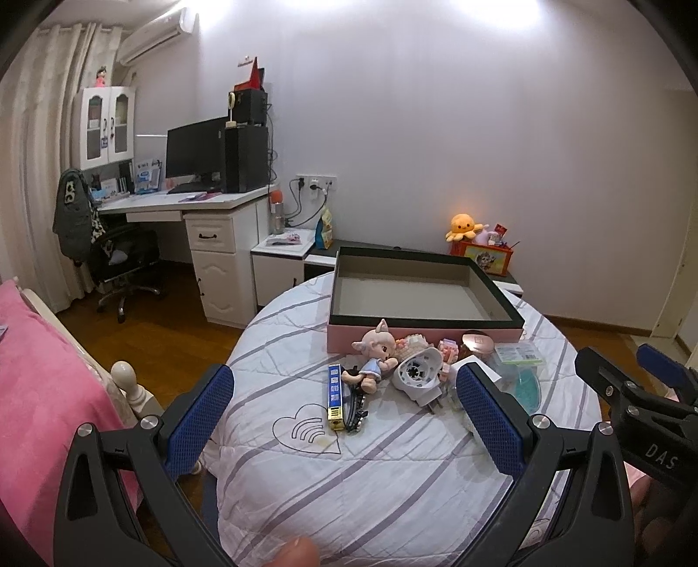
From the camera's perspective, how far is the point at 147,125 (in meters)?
1.47

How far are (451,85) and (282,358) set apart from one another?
158.8cm

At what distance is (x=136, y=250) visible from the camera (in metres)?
1.41

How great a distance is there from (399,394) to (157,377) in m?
1.29

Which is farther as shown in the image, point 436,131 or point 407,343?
point 436,131

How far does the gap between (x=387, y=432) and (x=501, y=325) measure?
21.6 cm

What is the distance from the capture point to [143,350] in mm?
1186

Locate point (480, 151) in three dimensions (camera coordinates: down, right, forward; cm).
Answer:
(-77.3, 78.4, 124.5)

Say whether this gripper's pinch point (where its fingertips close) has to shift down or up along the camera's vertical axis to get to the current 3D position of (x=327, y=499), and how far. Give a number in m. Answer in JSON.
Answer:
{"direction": "down", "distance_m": 0.143}

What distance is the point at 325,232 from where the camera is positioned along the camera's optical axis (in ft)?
4.84

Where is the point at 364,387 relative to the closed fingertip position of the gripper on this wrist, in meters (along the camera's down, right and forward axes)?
(0.071, 0.023, 0.138)

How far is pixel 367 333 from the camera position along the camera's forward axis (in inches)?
12.19

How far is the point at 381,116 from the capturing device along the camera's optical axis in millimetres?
1267

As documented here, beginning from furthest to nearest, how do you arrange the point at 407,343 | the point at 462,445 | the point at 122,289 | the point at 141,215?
the point at 122,289 → the point at 141,215 → the point at 407,343 → the point at 462,445

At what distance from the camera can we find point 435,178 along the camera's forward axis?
4.524 feet

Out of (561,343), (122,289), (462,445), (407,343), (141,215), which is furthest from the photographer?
(122,289)

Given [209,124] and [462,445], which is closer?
[462,445]

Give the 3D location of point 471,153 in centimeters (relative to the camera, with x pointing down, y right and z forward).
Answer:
(-75.9, 73.1, 126.2)

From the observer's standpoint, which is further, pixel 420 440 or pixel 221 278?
pixel 221 278

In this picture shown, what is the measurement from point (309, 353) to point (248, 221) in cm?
113.3

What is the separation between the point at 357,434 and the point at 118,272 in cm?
184.0

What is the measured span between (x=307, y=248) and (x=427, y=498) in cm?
131.8

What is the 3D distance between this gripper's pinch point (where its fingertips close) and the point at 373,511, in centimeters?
15.6

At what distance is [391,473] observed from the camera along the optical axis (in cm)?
19.7

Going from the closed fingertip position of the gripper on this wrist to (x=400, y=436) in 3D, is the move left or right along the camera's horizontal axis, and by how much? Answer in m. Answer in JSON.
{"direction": "right", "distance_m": 0.058}

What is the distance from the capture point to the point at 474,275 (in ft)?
1.62

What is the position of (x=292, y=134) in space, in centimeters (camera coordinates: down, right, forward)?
(-90.9, -30.2, 139.9)
